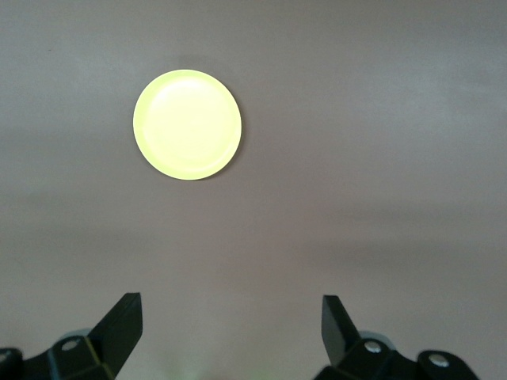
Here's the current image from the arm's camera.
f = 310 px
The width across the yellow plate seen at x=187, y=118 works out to 7.2in.
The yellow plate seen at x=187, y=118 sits 20.9in from the camera.
